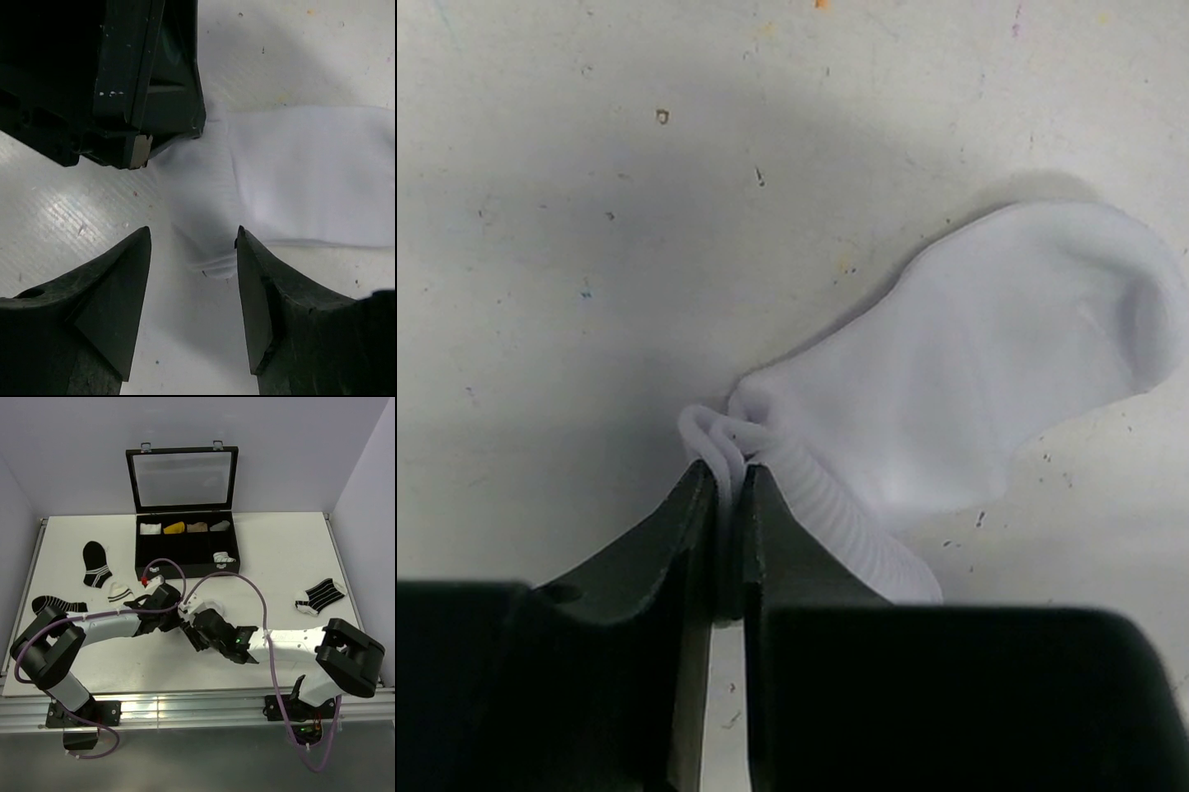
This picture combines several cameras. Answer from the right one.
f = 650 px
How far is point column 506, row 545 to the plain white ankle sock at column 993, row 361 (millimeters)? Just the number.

146

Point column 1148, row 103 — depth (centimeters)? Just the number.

19.9

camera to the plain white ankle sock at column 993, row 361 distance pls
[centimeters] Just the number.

20.1

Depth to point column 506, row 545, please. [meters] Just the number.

0.148

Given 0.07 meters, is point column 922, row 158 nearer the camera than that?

nope

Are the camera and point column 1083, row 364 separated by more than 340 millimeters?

nope

